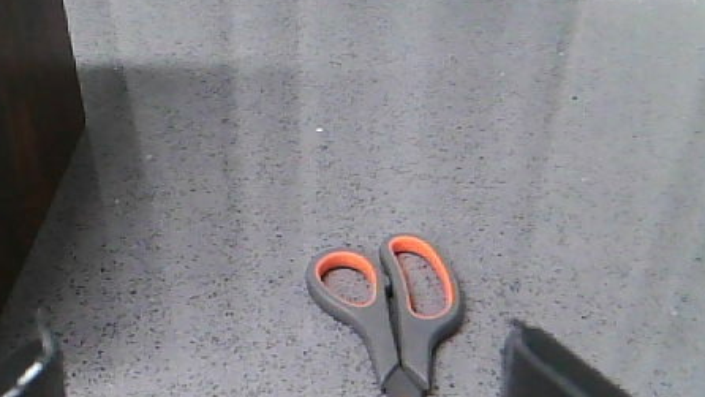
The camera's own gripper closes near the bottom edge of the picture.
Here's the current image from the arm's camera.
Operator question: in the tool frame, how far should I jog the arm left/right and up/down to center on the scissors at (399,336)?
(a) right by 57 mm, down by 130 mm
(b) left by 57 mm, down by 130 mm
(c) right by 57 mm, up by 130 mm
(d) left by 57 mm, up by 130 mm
(a) right by 57 mm, down by 130 mm
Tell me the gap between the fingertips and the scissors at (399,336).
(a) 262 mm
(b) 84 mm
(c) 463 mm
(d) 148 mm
(a) 262 mm
